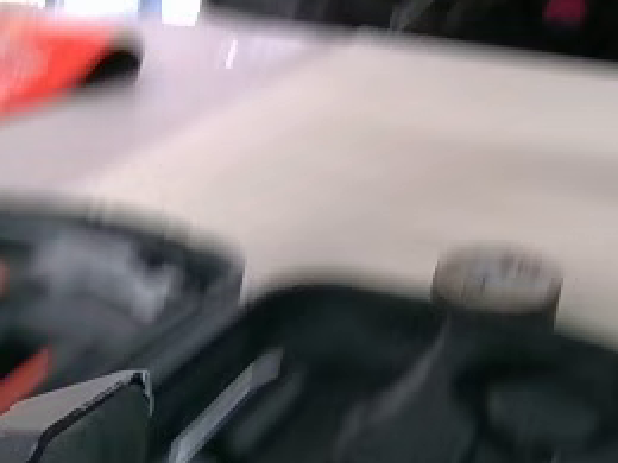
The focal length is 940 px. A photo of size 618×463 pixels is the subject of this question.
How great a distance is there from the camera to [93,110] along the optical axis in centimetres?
65.4

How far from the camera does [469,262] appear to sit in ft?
1.300

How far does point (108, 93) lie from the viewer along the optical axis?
2.270 feet

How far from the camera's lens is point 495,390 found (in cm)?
29.2

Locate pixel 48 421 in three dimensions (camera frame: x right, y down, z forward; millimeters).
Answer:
(-22, 17, 82)

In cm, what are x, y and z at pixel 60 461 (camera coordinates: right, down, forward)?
(-2.0, 1.9, 7.8)

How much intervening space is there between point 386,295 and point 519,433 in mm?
81

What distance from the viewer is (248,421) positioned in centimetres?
27.5

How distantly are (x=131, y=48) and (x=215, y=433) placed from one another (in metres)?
0.499

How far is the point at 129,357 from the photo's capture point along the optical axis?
0.958 ft

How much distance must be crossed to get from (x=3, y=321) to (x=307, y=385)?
0.345 ft

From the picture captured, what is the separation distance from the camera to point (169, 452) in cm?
26.0

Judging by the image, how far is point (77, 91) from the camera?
693 millimetres

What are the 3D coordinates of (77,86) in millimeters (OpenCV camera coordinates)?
(-161, -99, 695)

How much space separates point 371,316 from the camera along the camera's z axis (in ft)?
1.089

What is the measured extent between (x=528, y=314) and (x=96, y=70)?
17.95 inches

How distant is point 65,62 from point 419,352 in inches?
18.37
